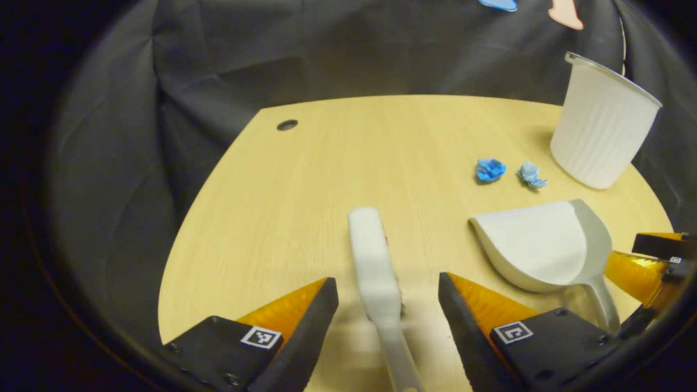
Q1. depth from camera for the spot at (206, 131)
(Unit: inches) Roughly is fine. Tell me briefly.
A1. Close to 27 inches.

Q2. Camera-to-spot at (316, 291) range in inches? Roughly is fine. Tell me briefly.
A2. Roughly 5 inches from the viewpoint.

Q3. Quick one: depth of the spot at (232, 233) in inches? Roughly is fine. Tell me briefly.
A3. Somewhere near 12 inches.

